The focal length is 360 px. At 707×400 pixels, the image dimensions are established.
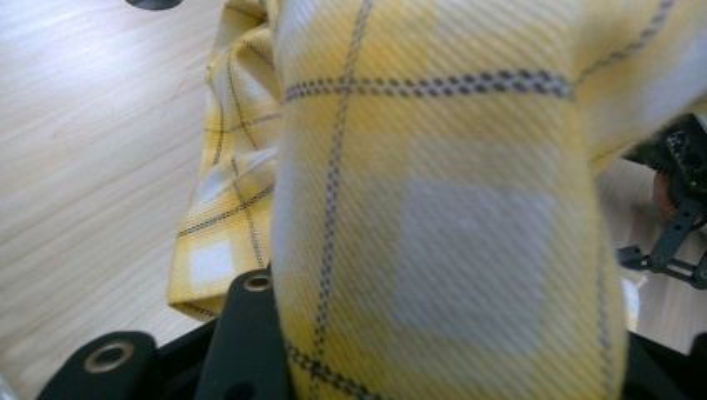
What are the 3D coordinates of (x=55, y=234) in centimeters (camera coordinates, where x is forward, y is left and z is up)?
(20.0, 16.6, -1.9)

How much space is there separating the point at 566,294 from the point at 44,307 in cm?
23.2

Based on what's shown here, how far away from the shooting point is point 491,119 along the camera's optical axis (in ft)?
0.169

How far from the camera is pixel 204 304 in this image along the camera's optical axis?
118mm

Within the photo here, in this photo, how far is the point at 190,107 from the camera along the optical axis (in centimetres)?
26.3

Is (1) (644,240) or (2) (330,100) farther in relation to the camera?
(1) (644,240)

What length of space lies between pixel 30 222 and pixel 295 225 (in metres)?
0.216

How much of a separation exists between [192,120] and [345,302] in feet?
0.786

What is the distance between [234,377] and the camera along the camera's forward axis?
0.193 feet

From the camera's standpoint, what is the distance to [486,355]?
0.054 m

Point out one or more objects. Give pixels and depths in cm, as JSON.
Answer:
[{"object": "cloth", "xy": [434, 207], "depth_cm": 5.4}, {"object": "table", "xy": [85, 167], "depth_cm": 22.3}]

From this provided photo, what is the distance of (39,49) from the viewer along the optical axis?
257mm

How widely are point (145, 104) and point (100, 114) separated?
0.028 meters

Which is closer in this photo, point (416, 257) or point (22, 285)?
point (416, 257)

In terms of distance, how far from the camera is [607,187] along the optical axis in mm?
317

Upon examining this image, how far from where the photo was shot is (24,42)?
0.256 metres

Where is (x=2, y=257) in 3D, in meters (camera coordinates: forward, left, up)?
(0.189, 0.184, -0.030)

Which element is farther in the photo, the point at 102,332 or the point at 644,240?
the point at 644,240
